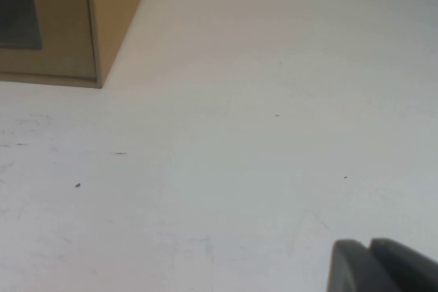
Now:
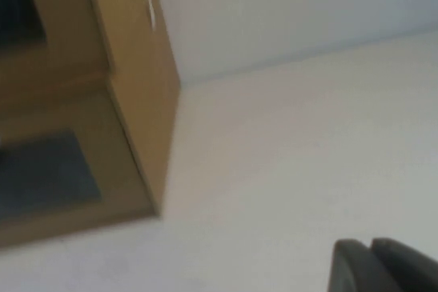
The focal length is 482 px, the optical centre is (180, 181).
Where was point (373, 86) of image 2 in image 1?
[348, 24]
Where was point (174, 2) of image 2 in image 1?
out of view
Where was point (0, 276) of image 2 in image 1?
out of view
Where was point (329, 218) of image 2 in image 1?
[276, 139]
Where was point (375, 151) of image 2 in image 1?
[336, 87]
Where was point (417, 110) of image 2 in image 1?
[384, 58]
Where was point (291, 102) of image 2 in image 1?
[264, 19]
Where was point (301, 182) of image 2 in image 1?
[257, 98]
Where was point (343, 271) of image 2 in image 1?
on the gripper
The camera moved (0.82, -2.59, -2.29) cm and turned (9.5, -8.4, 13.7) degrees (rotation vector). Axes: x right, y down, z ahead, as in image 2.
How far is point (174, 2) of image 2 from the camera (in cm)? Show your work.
Match in image 1: out of view, so can't triangulate
Depth by eye: about 70.0 cm
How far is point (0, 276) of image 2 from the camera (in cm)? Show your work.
Match in image 1: out of view, so can't triangulate
Depth by eye: about 46.1 cm
